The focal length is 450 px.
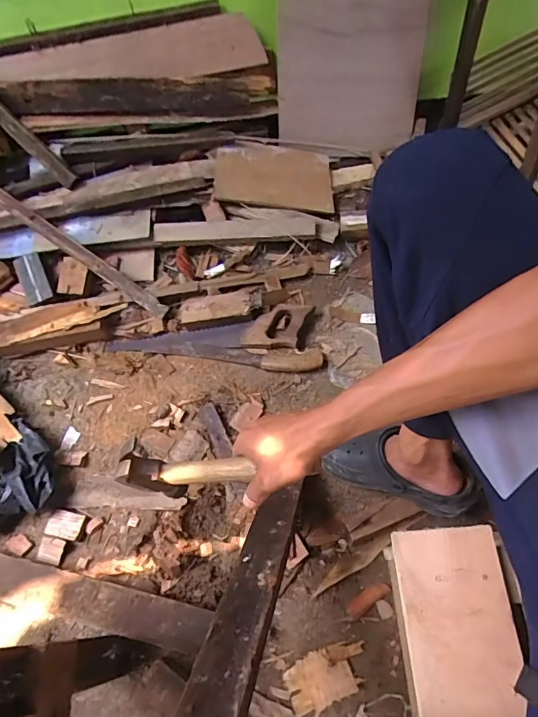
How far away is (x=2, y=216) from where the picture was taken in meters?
0.998

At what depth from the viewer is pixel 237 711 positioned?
0.384m

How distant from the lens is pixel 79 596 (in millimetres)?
671

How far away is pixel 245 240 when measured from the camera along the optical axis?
98.1cm

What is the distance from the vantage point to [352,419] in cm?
36.6

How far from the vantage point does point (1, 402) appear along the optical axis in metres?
0.845

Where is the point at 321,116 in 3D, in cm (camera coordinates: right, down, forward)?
(14.0, -60.9, 120.0)

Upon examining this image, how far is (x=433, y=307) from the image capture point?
14.87 inches

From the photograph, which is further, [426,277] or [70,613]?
[70,613]

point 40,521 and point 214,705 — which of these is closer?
point 214,705

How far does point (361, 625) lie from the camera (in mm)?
654

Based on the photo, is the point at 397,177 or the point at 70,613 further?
the point at 70,613

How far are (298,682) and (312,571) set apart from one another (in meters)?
0.154

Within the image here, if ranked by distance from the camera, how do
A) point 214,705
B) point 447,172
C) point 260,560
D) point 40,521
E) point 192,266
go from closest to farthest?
point 447,172
point 214,705
point 260,560
point 40,521
point 192,266

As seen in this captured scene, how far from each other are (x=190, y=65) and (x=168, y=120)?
12.4 cm

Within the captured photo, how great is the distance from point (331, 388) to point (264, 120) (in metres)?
0.631

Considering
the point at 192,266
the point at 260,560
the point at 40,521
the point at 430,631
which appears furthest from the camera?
the point at 192,266

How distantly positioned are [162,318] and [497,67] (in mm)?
931

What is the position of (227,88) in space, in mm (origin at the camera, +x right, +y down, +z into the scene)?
(-83, -572, 1034)

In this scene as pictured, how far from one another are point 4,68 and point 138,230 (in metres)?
0.414

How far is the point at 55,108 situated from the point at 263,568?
40.33 inches

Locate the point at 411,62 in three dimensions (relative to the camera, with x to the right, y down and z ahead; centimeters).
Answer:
(32.5, -65.8, 105.1)

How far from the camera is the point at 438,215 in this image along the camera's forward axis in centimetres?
33.6
